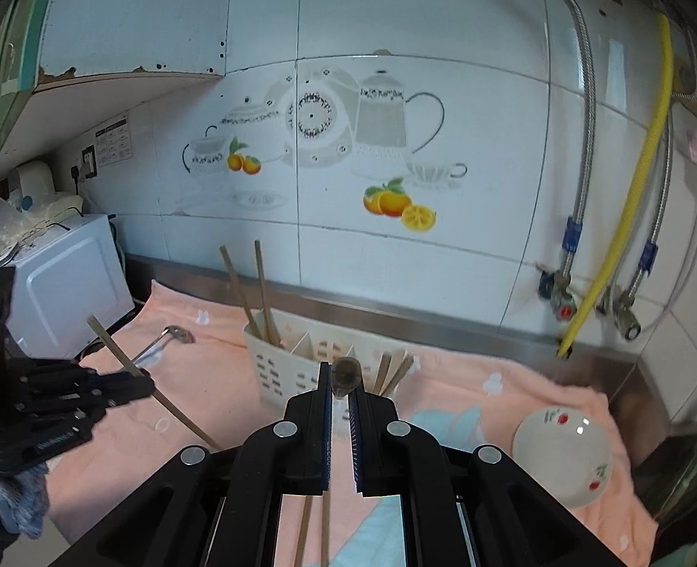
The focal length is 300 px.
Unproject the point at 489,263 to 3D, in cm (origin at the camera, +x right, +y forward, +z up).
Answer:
(19.6, 37.8, 2.9)

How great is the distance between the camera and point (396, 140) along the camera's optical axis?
34.2 cm

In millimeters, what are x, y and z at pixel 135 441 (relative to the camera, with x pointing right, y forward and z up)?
(-315, 310, -231)

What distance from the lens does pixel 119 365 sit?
1.371 feet

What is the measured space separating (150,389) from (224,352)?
1.097 ft

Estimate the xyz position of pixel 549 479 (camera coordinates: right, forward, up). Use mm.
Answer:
(288, 276, -268)

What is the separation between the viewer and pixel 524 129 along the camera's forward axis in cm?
28.1

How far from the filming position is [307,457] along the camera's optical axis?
0.227 ft

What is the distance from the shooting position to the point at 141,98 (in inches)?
13.94

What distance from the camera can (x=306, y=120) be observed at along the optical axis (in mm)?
360

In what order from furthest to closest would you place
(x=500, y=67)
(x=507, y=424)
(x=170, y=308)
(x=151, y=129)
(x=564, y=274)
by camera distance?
(x=170, y=308) → (x=151, y=129) → (x=507, y=424) → (x=564, y=274) → (x=500, y=67)

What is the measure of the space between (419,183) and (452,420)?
1.124 feet

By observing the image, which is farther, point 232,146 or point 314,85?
point 232,146

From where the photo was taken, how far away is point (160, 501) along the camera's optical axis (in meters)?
0.045

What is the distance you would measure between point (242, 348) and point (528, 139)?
55.6cm

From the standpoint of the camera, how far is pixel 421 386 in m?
0.450

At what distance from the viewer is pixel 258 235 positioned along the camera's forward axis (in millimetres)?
471

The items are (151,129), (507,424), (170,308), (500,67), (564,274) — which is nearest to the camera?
(500,67)

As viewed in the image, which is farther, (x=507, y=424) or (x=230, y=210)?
(x=230, y=210)

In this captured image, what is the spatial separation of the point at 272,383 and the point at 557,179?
45.9 cm

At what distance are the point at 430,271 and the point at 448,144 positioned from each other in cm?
17.8

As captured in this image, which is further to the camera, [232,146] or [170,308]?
[170,308]

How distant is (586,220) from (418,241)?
247mm
